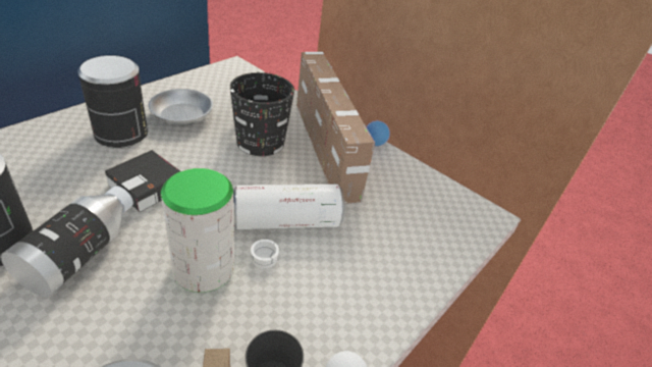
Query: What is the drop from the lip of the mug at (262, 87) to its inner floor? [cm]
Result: 9 centimeters
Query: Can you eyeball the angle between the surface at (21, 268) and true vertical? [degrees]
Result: 0°
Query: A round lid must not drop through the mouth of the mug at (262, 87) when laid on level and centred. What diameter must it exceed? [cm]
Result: 8 centimeters
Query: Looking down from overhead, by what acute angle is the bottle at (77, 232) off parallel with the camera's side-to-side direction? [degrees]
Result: 67°
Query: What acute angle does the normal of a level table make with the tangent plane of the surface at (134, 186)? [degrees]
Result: 89°
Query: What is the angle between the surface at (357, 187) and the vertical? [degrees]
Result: 0°
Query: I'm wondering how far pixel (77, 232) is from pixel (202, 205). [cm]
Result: 15 centimeters
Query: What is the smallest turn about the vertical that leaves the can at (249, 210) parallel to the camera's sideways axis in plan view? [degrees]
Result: 9°
